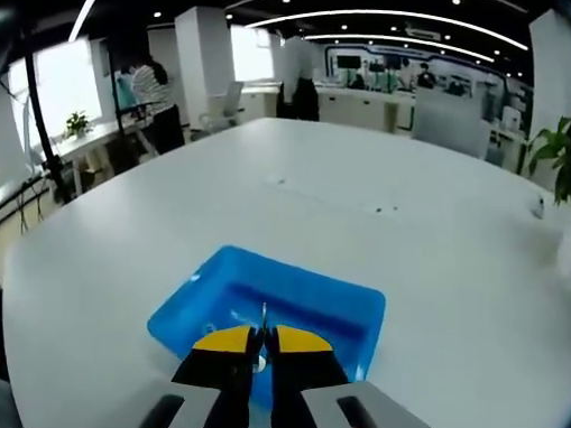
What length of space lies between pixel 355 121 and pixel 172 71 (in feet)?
11.36

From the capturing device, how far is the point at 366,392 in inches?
1.99

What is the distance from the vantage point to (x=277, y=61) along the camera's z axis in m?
4.98

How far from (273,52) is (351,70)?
2.01 metres

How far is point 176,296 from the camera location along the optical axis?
7.38 inches

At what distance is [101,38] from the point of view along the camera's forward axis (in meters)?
2.16

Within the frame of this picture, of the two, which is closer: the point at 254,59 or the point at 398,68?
the point at 398,68

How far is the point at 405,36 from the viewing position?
3879 mm

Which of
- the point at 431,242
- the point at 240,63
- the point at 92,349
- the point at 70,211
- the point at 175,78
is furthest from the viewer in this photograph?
the point at 240,63

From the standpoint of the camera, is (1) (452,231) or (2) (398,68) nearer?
(1) (452,231)

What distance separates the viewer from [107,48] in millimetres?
953

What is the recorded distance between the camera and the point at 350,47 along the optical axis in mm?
4655

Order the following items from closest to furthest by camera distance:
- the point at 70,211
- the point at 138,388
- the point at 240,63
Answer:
the point at 138,388 → the point at 70,211 → the point at 240,63

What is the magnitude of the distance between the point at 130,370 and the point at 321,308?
0.20 metres

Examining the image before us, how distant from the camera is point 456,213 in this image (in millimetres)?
364

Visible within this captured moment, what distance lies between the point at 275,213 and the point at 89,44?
4.41m

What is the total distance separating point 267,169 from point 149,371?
45.8cm

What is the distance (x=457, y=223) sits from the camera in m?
0.34

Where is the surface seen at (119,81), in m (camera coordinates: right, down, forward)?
(-1.084, -0.900, 1.112)

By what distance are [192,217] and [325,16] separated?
5.57 metres

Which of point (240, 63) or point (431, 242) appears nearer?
point (431, 242)

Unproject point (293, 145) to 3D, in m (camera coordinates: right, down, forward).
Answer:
(0.025, -0.203, 0.682)

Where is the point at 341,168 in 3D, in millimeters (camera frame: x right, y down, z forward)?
(130, -103, 529)
